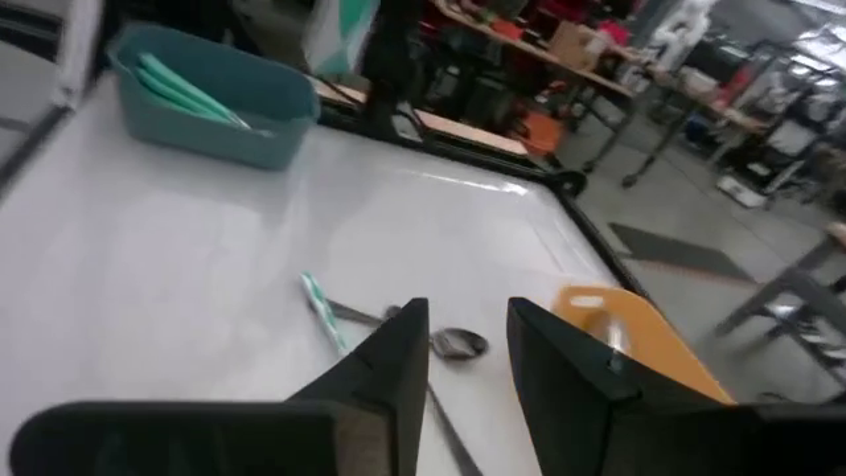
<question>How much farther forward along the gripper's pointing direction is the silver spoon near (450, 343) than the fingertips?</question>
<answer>24.5 cm</answer>
